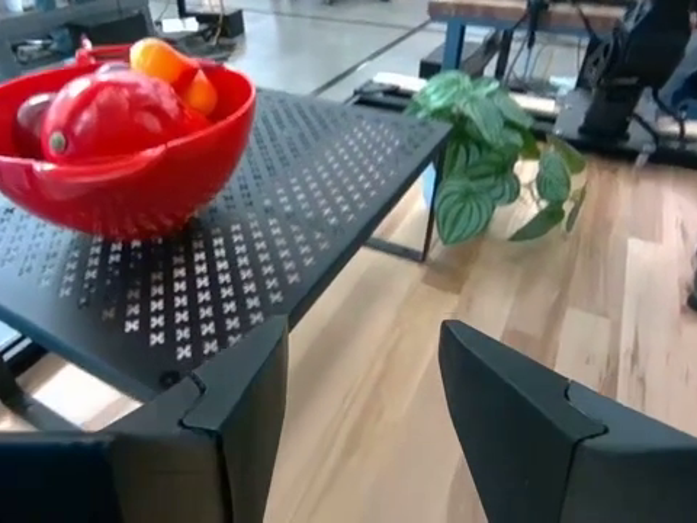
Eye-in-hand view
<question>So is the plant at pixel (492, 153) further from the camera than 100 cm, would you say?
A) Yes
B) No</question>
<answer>B</answer>
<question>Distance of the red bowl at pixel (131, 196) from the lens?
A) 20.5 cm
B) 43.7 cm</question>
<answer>A</answer>
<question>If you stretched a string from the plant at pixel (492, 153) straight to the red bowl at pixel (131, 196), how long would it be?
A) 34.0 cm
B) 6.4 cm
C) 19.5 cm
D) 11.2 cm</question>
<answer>A</answer>
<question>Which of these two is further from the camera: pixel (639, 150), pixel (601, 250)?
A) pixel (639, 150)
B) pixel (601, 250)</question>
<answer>A</answer>
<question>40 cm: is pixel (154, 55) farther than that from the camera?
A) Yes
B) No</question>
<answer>B</answer>
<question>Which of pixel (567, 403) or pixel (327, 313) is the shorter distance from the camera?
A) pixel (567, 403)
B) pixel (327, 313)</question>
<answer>A</answer>
